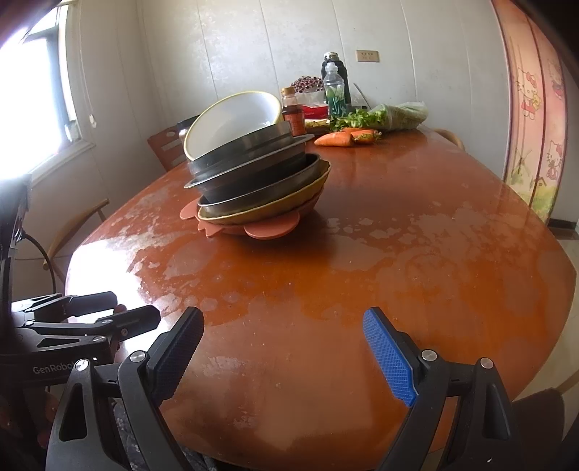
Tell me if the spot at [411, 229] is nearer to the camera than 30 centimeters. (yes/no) yes
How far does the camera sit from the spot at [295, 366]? 11.6 centimeters
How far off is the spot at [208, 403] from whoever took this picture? 10.2 centimeters
